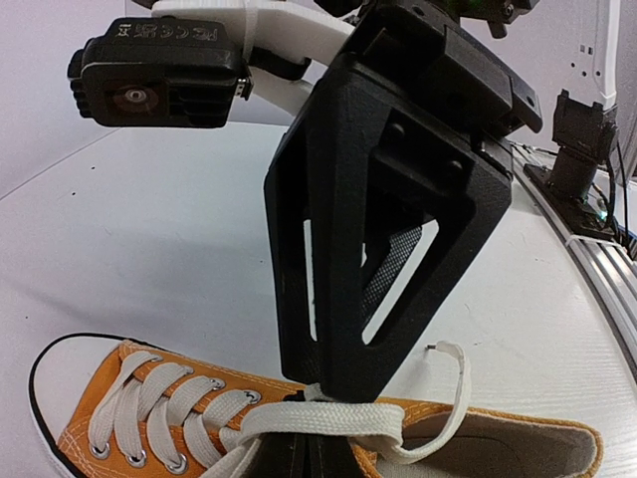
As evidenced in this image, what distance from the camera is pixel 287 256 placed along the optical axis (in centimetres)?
11.2

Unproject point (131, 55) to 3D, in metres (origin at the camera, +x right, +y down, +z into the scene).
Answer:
(-0.050, -0.049, 0.077)

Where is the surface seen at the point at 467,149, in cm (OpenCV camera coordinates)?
(4.5, -2.4, 8.9)

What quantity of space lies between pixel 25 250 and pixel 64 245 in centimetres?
4.7

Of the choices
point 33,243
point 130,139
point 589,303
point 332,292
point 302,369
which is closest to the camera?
point 332,292

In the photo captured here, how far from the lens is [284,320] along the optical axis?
0.346 ft

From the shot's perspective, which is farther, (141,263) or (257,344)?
(141,263)

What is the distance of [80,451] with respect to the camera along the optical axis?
95mm

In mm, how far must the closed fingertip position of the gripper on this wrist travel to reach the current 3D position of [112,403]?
81

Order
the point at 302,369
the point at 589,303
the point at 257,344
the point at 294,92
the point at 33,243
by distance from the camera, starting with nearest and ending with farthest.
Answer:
1. the point at 302,369
2. the point at 294,92
3. the point at 257,344
4. the point at 589,303
5. the point at 33,243

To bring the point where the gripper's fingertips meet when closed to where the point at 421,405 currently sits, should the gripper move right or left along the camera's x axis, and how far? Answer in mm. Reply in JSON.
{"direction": "right", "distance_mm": 39}

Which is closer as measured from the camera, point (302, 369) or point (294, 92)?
point (302, 369)

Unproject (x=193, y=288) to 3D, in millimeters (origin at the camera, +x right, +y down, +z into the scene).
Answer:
(-84, 40, 234)

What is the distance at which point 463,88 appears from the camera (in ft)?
0.263

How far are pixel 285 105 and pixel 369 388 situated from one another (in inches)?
4.30

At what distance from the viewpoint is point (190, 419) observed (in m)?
0.106

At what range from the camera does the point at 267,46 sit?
0.107m

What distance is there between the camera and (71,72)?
0.075 meters

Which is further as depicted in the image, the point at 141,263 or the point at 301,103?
the point at 141,263

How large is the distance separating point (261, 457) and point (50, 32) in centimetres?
64.2

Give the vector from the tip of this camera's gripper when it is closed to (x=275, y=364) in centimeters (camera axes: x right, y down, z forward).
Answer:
(-2.0, 2.5, 9.3)

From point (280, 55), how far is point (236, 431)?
0.433 ft

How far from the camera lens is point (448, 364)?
190 millimetres

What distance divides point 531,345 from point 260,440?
0.710 ft

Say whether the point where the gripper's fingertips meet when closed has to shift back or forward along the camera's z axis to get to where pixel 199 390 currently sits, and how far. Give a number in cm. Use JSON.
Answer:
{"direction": "forward", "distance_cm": 1.9}

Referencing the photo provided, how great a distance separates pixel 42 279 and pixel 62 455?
0.184m

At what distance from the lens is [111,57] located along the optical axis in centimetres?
7.5
